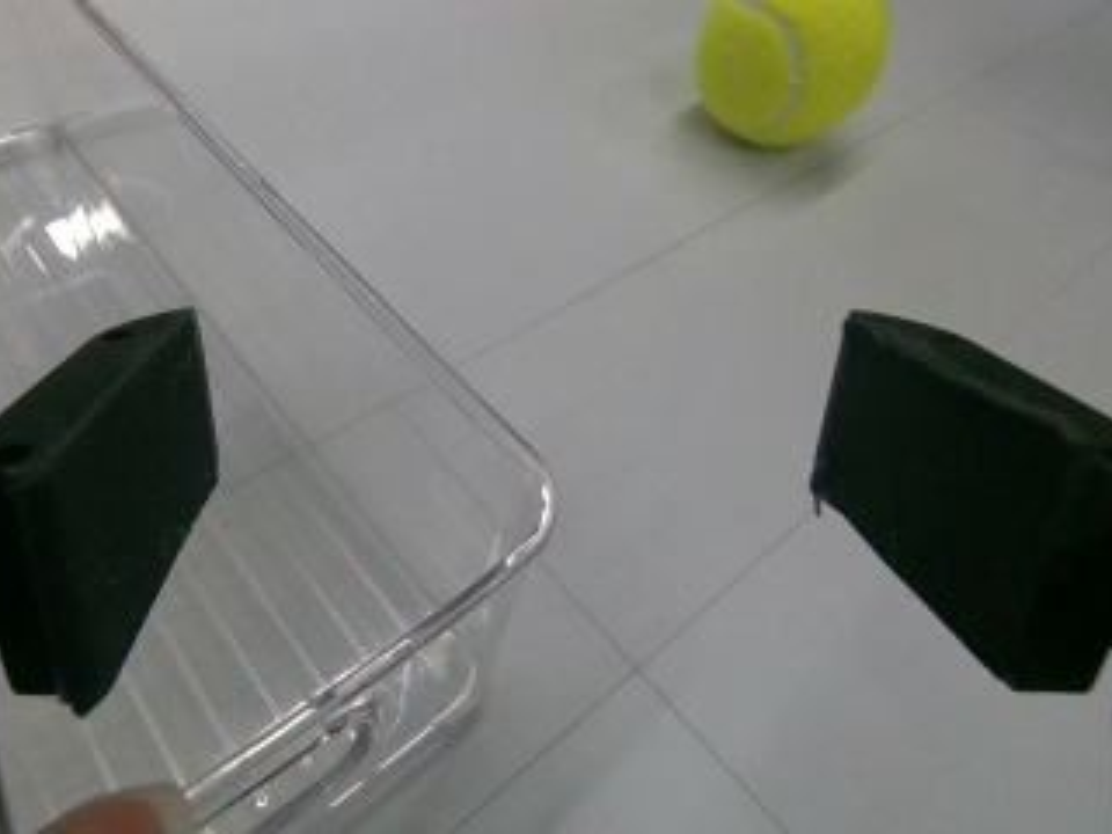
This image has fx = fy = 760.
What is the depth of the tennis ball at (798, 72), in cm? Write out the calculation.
True size ≈ 6.1 cm
Endpoints: (696, 72), (877, 72)
Size in pixels = 877 - 696 = 181 px
Distance from the camera = focal length · true size / size in pixels = 760 · 6.1 / 181 = 25.6 cm
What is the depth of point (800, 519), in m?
0.187
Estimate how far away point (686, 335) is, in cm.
22.5
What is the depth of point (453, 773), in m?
0.143
